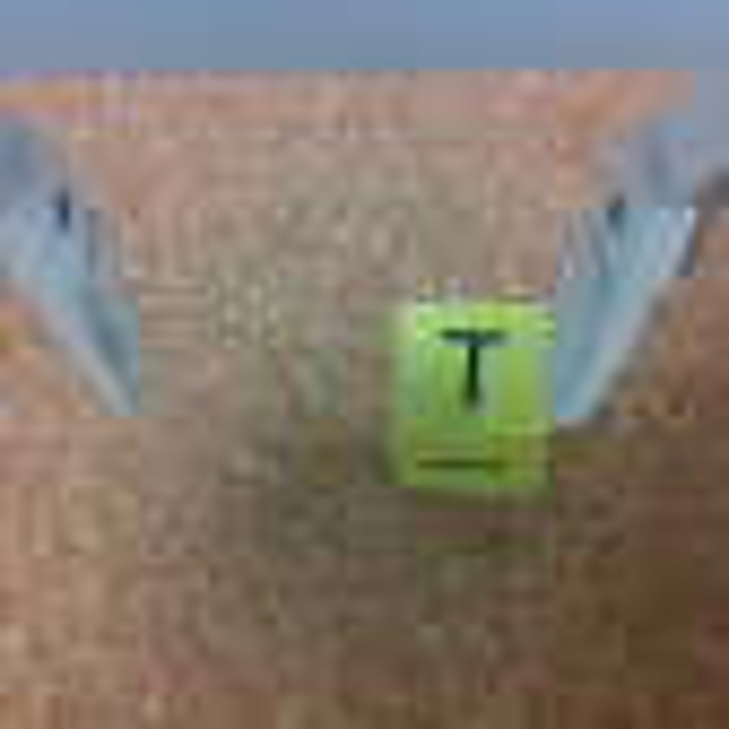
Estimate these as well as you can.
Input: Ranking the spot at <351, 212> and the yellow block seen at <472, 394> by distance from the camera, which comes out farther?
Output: the spot at <351, 212>
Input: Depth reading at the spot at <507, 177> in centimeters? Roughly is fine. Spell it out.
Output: twenty-seven centimetres
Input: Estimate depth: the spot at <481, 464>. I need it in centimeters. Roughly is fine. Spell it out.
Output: twenty-one centimetres
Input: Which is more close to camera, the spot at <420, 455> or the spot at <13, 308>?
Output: the spot at <420, 455>
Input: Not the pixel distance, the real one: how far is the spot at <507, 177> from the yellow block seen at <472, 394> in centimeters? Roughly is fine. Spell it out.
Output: ten centimetres
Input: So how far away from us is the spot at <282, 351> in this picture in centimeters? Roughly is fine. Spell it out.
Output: twenty-five centimetres
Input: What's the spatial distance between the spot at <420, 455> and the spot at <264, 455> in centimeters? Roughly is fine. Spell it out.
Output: five centimetres
